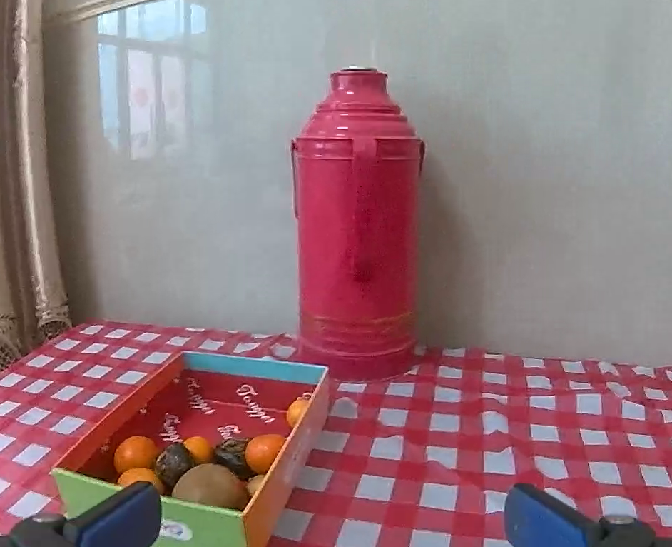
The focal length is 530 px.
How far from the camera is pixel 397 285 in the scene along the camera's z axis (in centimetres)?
61.5

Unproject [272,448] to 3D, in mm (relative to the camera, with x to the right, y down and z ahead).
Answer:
(-52, 141, 414)

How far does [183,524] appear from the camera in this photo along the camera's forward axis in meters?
0.323

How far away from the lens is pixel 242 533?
313 millimetres

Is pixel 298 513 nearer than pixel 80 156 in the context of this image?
Yes

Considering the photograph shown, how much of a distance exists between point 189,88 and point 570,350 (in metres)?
0.676

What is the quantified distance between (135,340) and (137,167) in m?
0.278

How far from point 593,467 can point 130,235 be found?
2.444 feet

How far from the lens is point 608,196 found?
64.4 centimetres

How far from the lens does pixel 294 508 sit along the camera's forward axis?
0.400 meters

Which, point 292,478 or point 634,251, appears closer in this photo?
point 292,478

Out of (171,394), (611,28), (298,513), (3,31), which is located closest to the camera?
(298,513)

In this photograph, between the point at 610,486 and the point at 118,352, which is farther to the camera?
the point at 118,352

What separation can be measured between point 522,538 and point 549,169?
63.0 centimetres

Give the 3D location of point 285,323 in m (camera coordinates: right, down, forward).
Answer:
(-0.076, 0.074, 0.796)

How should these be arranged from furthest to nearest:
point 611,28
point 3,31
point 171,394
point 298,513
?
point 3,31 → point 611,28 → point 171,394 → point 298,513

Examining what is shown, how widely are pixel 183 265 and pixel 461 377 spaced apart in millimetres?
459

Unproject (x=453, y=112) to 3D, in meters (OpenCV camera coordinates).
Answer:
(0.153, -0.217, 0.673)

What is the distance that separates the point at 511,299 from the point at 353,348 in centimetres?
24.7

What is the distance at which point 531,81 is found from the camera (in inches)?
25.09

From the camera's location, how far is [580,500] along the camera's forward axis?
391 millimetres

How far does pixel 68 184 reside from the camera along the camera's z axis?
2.759ft

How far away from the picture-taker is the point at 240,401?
0.560 metres
